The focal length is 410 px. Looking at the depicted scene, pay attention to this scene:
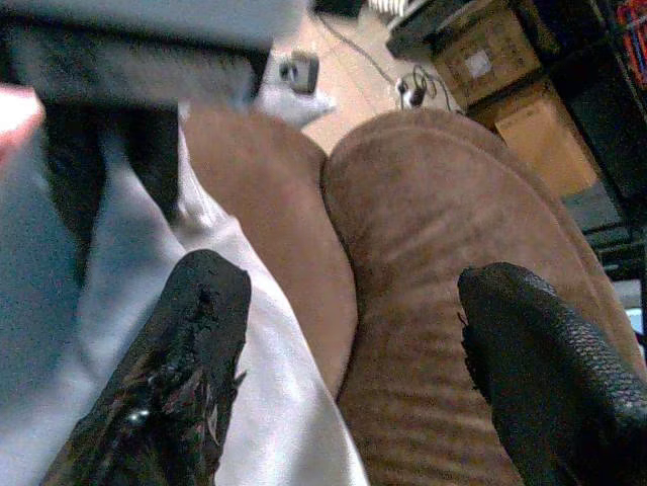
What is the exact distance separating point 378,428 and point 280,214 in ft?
1.088

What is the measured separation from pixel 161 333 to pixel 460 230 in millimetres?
594

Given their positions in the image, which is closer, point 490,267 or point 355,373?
point 490,267

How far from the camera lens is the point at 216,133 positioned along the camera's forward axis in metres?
0.593

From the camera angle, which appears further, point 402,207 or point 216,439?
point 402,207

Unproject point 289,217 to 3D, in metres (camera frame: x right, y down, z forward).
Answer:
(-0.052, -0.035, 0.638)

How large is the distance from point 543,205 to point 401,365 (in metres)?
0.314

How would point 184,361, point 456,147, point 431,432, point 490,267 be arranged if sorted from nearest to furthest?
point 184,361, point 490,267, point 431,432, point 456,147

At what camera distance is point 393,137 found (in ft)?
2.072

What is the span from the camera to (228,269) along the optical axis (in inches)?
3.56

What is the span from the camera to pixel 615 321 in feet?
1.806

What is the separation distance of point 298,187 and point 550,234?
1.266 feet

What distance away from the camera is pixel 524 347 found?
0.236 ft

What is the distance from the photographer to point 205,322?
0.069m

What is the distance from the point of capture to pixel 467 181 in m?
0.605

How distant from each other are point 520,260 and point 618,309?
147mm

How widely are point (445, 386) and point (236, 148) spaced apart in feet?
1.444

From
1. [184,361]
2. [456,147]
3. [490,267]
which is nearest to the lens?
[184,361]

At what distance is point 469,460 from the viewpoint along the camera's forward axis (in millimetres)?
472

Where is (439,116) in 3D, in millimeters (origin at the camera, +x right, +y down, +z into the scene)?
(181, -192, 638)

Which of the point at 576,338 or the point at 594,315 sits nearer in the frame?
the point at 576,338

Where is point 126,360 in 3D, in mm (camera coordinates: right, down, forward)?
(-30, 18, 62)

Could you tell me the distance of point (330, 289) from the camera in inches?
26.39
